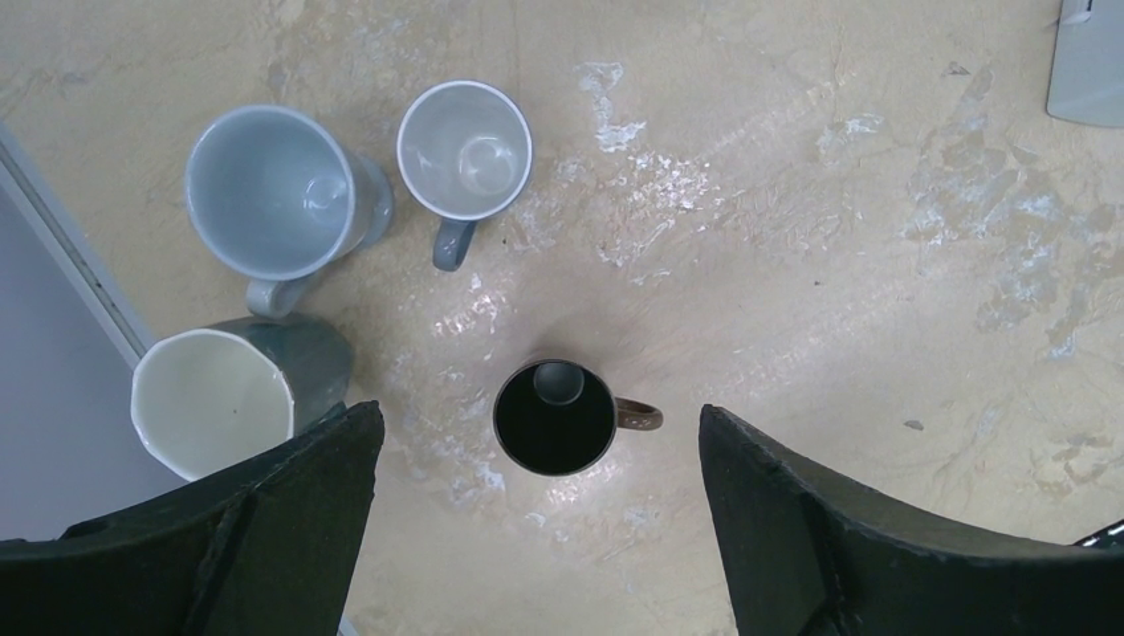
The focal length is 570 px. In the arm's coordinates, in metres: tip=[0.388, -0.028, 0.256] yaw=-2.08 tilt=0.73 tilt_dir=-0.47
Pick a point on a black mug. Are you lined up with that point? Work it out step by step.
Black mug: at (560, 416)
Spot straight below the gripper: (567, 318)
Error right in the picture ≈ -0.004 m
Error up in the picture ≈ -0.059 m
Picture right, in the arm's axes = (cos(yaw), sin(yaw)) = (cos(-2.08), sin(-2.08)) = (-0.487, -0.873)
Picture up, in the arm's axes = (-sin(yaw), cos(yaw)) = (0.873, -0.487)
Move = error right · picture right + error up · picture up = -0.004 · (-0.487, -0.873) + (-0.059) · (0.873, -0.487) = (-0.050, 0.032) m
New position = tip + move = (0.388, -0.028) + (-0.050, 0.032) = (0.338, 0.004) m
Length of the move = √((-0.050)² + 0.032²) = 0.059 m
Lined up (within 0.02 m)? 0.059 ≥ 0.02, so no
